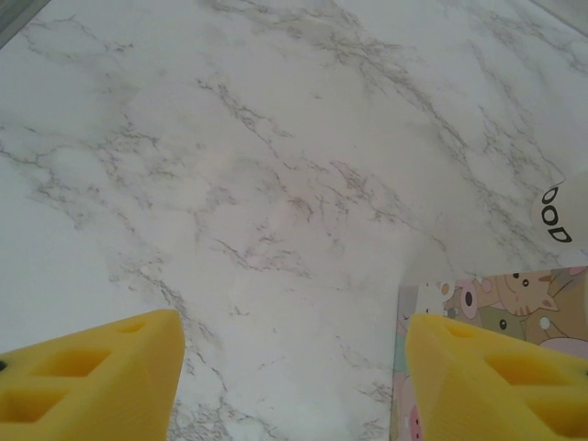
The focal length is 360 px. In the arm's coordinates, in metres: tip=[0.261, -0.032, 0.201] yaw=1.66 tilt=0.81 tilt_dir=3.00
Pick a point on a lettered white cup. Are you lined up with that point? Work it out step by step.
Lettered white cup: at (560, 209)
Where the gripper would land, going straight down: (238, 323)
Offset right in the image ≈ 0.282 m
Offset up in the image ≈ 0.104 m
Image right, in the arm's axes = (cos(yaw), sin(yaw)) = (cos(1.66), sin(1.66)) = (-0.089, 0.996)
Image up, in the arm's axes = (-sin(yaw), cos(yaw)) = (-0.996, -0.089)
Move = offset right × image right + offset up × image up = 0.282 × (-0.089, 0.996) + 0.104 × (-0.996, -0.089) = (-0.129, 0.272) m
Target = tip + move = (0.261, -0.032) + (-0.129, 0.272) = (0.132, 0.240) m
Distance to move = √((-0.129)² + 0.272²) = 0.301 m
Lined up (within 0.02 m)? 0.301 ≥ 0.02, so no
